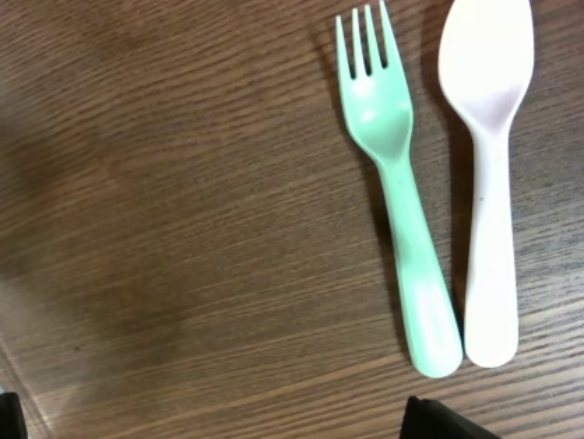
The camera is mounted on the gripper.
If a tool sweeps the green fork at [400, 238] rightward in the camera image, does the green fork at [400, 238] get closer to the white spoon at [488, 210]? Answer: yes
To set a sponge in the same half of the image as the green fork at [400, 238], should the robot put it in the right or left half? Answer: right
